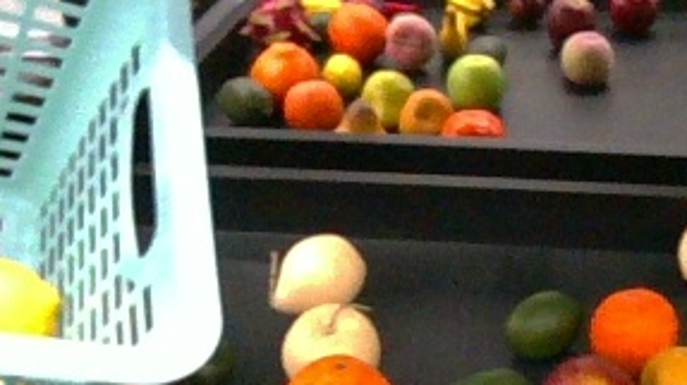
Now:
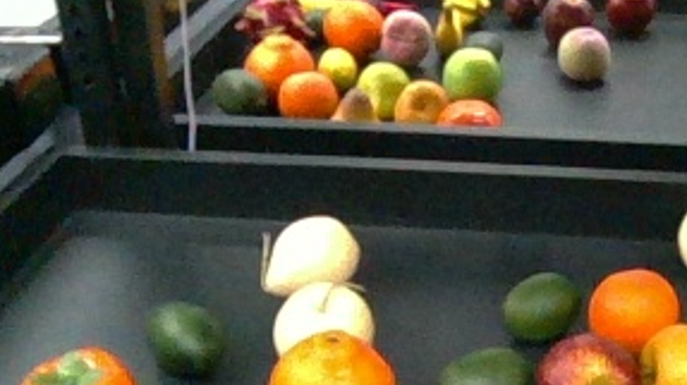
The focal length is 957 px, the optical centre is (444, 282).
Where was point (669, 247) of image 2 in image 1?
[670, 261]
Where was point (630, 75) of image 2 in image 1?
[633, 79]
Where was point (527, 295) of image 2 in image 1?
[530, 313]
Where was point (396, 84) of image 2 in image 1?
[400, 93]
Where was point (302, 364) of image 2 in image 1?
out of view
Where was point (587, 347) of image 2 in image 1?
[588, 371]
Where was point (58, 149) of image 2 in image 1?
hidden
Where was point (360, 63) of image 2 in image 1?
[364, 69]
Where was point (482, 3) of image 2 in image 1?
[486, 4]
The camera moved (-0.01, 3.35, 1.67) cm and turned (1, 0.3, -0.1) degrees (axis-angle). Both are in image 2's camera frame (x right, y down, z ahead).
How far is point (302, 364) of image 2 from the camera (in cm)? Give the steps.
Match in image 1: out of view, so can't triangulate
Estimated depth: about 70.7 cm
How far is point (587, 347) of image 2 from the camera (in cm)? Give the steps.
Match in image 1: (588, 371)
Lens distortion: small
Corrected for the turn = (588, 371) rotated by (-1, -0.3, 0.1) degrees = (583, 388)
Parallax in y = 388 - 347 = 41 px
Pixels from centre = 388 - 282 = 106 px
Depth = (focal length * move down - pixels from centre * move ahead) / parallax = (957 * 3.35 - 106 * 1.67) / 41 = (3205.95 - 177.02) / 41 = 3028.93 / 41 = 73.9 cm
